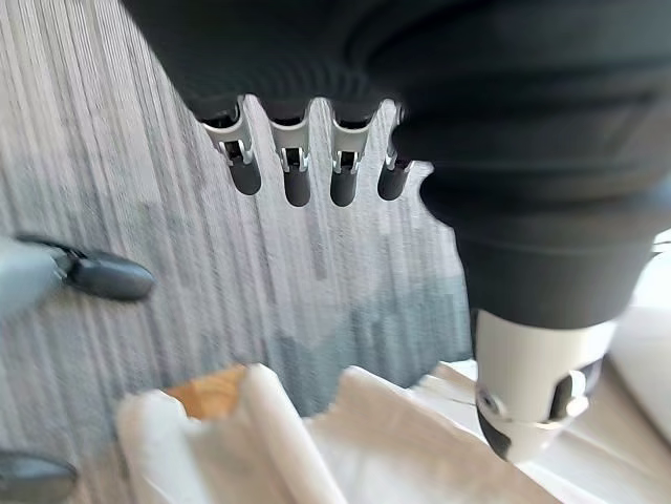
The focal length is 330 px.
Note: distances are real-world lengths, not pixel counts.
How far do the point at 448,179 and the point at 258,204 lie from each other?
637mm

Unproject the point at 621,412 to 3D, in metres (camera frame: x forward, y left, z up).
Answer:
(0.304, -0.259, -0.131)

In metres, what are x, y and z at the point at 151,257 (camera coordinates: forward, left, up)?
(0.584, 0.338, 0.023)

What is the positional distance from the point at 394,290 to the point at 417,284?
0.225 feet

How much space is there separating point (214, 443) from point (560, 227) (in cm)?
42.1

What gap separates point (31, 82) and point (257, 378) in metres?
0.590

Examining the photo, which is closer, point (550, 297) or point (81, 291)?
point (550, 297)

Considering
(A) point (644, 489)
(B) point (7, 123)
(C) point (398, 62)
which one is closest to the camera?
(C) point (398, 62)

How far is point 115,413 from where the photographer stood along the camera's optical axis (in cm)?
56.4

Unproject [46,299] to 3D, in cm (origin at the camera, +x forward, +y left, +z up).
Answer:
(52.3, 47.0, -4.6)

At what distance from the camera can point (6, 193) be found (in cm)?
50.1

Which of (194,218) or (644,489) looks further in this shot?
(194,218)

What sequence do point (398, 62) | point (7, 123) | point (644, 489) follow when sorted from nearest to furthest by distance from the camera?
1. point (398, 62)
2. point (644, 489)
3. point (7, 123)

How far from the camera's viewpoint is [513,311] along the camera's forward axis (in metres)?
0.064

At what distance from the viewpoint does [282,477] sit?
0.922ft

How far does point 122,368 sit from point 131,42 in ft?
1.835

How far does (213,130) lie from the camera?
0.405 ft

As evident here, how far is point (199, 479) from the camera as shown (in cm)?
33.3

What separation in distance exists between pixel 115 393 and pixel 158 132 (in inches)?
18.08

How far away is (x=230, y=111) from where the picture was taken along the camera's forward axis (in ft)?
0.368

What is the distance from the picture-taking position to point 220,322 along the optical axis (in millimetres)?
634

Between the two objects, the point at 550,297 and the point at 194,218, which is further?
the point at 194,218

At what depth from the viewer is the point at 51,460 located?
52.8cm
